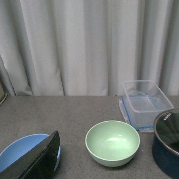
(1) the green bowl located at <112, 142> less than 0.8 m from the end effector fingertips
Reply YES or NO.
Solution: YES
